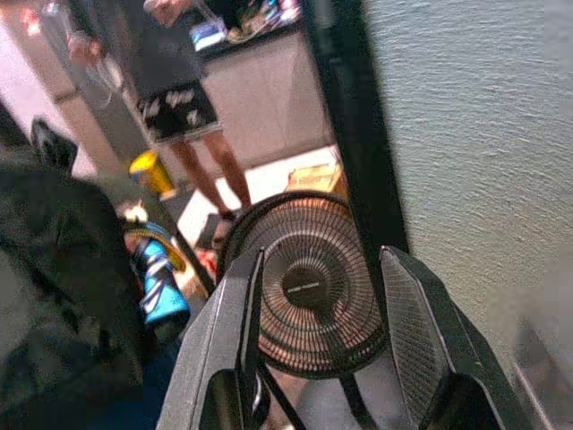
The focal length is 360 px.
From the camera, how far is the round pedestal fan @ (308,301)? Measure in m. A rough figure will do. 0.61m
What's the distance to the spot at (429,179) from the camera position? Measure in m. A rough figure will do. 0.25m
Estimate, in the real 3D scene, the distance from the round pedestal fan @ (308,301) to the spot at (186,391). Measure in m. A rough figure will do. 0.56m
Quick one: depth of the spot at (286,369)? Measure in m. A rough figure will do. 0.64m
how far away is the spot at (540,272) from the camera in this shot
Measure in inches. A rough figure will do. 11in
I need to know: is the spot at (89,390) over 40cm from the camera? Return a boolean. False
